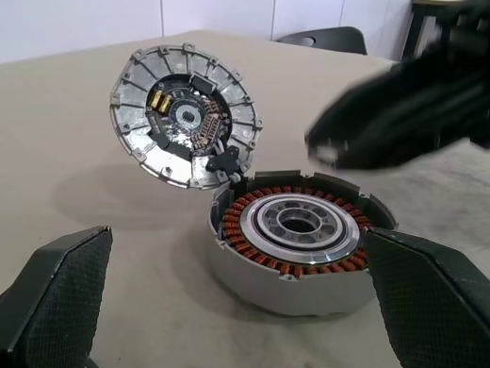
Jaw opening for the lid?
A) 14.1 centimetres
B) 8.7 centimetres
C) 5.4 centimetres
B)
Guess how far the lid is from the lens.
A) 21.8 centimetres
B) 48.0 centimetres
A)
